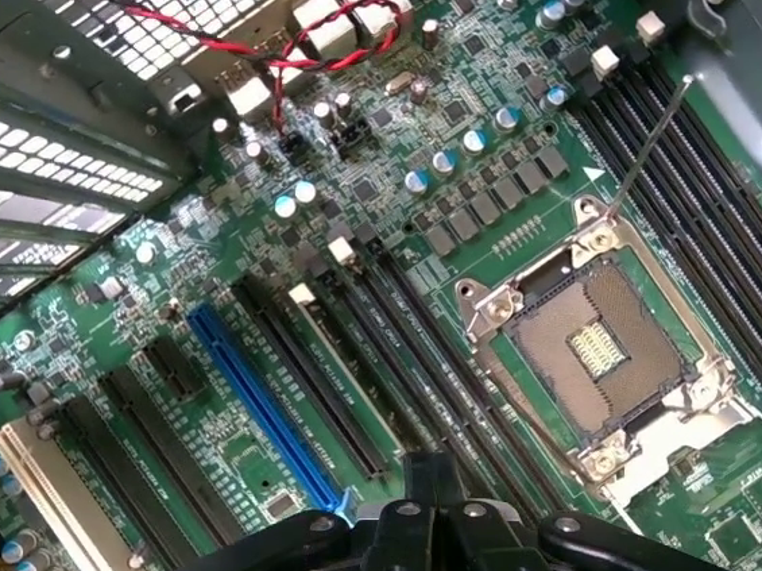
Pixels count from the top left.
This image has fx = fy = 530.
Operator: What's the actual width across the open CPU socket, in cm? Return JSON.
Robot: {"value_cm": 7.7}
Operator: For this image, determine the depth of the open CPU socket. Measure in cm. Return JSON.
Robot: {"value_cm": 20.3}
